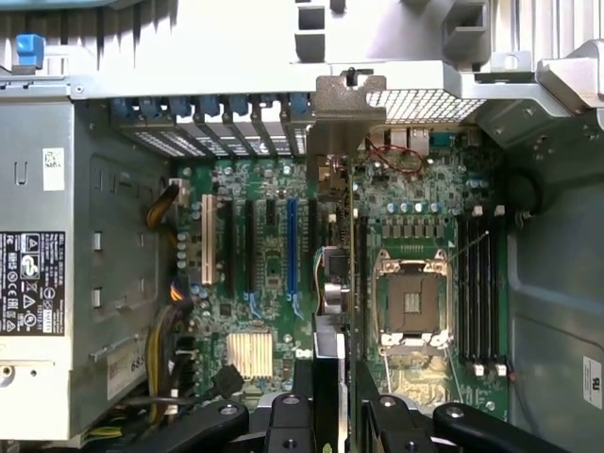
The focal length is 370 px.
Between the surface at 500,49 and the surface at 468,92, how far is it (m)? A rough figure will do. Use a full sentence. The distance of the surface at 468,92 from the surface at 500,49 is about 0.21m.
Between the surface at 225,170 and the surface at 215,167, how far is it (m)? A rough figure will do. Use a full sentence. The distance of the surface at 215,167 from the surface at 225,170 is about 0.01m.
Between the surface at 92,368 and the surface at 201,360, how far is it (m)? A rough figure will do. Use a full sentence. The distance of the surface at 201,360 from the surface at 92,368 is about 0.13m.
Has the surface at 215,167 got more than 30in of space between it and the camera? No.
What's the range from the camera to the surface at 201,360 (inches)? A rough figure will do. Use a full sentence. The camera is separated from the surface at 201,360 by 14in.
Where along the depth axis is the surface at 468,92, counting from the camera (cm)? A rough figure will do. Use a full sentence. Measured from the camera, the surface at 468,92 is 23cm away.
